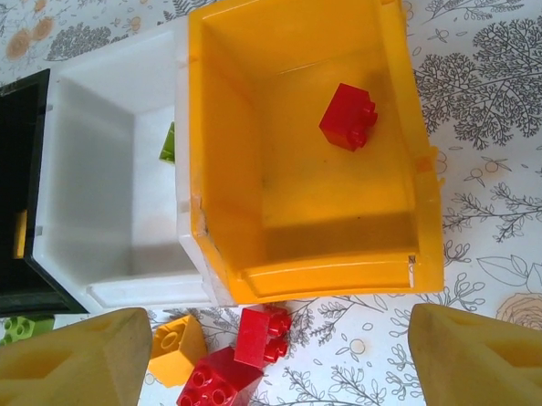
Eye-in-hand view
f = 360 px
Of the two objects the red lego at pixel 349,117 and the white bin at pixel 109,205, the farther one from the fingertips is the white bin.
The sideways direction that takes the gripper toward the green lego at pixel 22,326 is left.
Considering only the image's vertical axis, the way the orange bin at pixel 328,278 lies from the white bin at pixel 109,205 is down.
Moving the white bin at pixel 109,205 over to the orange bin at pixel 328,278 requires a horizontal shift in the frame to the right.
Looking at the image, the red lego at pixel 349,117 is positioned relative to the green lego at pixel 22,326 in this vertical direction: up.
